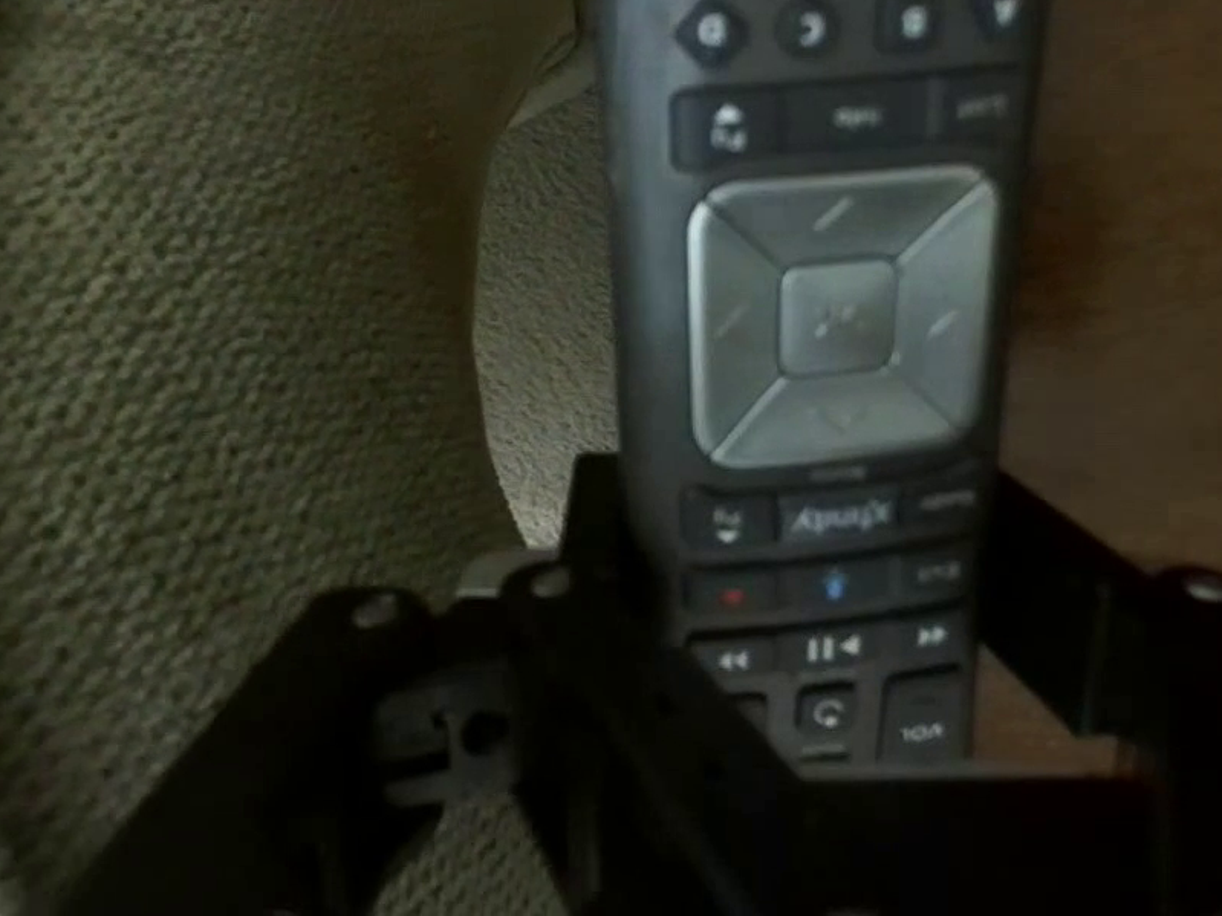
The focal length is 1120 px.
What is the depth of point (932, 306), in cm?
13.0
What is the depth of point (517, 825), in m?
0.167
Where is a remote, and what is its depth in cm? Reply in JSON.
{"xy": [840, 326], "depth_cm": 12.9}
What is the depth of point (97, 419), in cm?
14.2
